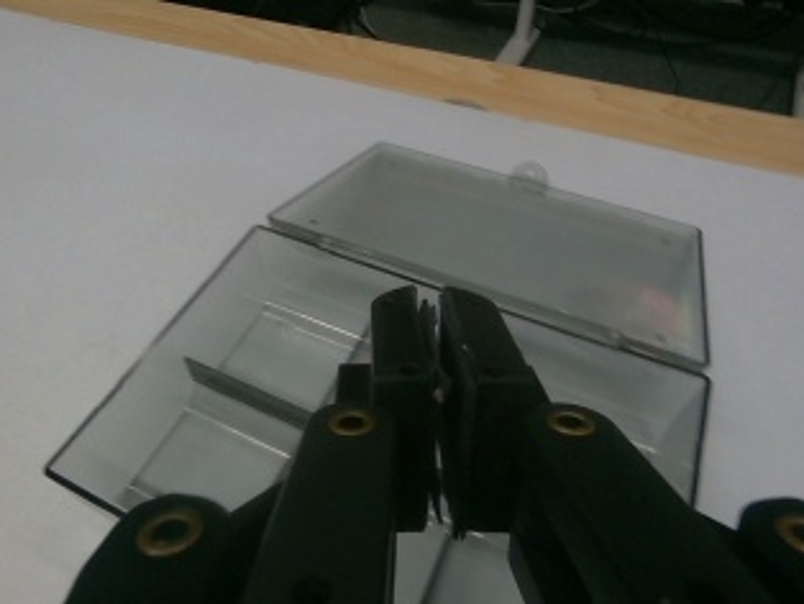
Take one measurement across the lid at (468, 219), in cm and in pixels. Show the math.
True size ~ 20.2 cm
Edges: (333, 173), (704, 300)
Apparent size = sqrt((704 - 333)**2 + (300 - 173)**2) = 392 px
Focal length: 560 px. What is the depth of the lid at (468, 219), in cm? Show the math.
Depth = focal length * true size / apparent size = 560 * 20.2 / 392 = 28.9 cm
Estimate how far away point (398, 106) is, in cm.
36.8
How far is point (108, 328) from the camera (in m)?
0.261
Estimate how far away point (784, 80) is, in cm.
148.2
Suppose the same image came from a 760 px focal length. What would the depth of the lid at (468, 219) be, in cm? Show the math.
Depth = focal length * true size / apparent size = 760 * 20.2 / 392 = 39.2 cm
